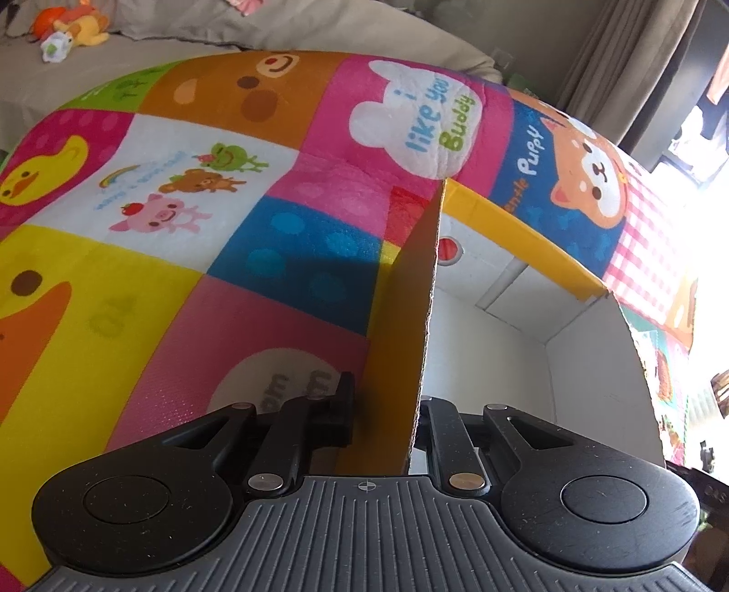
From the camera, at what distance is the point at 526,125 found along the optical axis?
0.32m

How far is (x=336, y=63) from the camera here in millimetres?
303

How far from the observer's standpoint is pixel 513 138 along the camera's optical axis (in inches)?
12.58

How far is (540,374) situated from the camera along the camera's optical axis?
0.695 ft

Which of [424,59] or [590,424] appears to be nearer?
[590,424]

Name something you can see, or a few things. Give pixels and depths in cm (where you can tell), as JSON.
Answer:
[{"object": "yellow box", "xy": [401, 319]}, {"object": "mat", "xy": [137, 273], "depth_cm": 16.0}]

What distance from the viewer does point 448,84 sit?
318 millimetres

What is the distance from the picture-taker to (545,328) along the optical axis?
223mm

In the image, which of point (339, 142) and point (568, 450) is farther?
point (339, 142)

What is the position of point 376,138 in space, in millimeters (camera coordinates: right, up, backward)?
(11, 159, -310)

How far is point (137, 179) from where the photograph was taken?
236 mm

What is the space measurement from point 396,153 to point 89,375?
31.0 cm

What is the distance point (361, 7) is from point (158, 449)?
102.0 centimetres

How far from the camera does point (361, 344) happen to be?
185 millimetres

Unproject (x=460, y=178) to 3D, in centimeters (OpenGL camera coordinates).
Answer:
(9.7, 12.4, -32.5)

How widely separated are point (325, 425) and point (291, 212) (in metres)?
0.18

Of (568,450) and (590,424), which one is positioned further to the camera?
(590,424)

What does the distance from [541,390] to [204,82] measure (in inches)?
16.34
